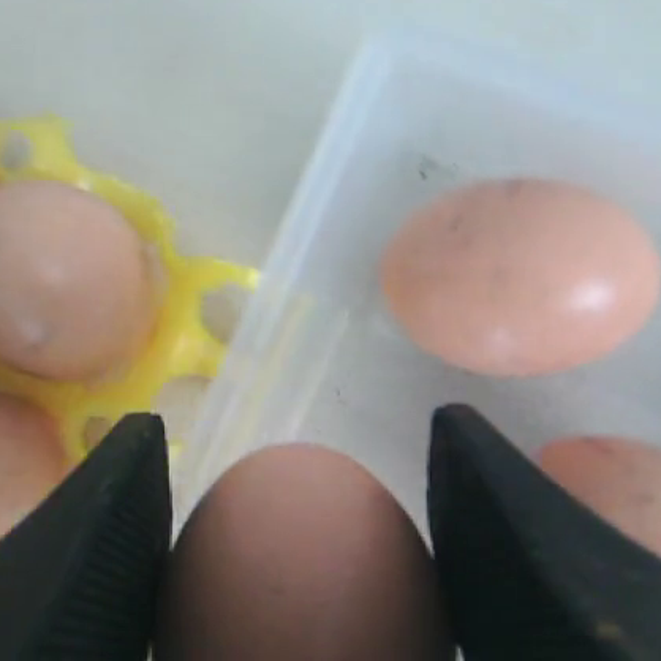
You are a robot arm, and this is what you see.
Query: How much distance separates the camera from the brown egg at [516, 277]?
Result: The camera is 16.2 centimetres from the brown egg at [516, 277].
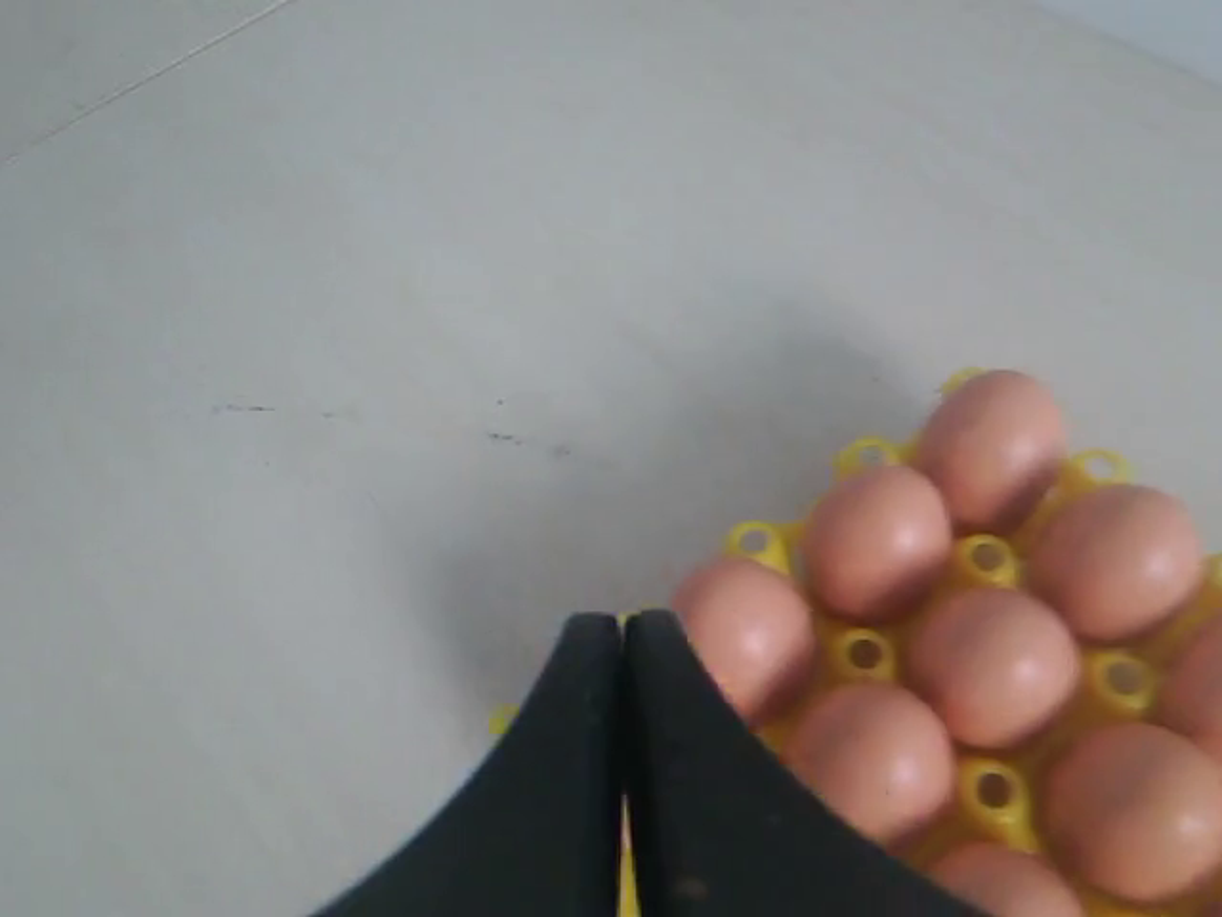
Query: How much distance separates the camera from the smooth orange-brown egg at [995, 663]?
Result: The camera is 24.4 centimetres from the smooth orange-brown egg at [995, 663].
